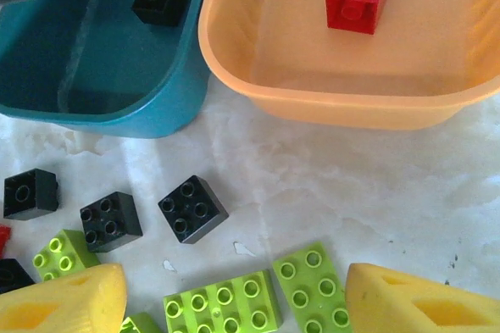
1. Which direction in the picture, right or left, would the studded lime brick near (67,256) travel if it were pushed directly away from the gripper?
left
2. If crop_x is updated from the studded lime brick near (67,256)'s center x to the green brick near (238,308)'s center x, does the crop move toward the right or left?
right
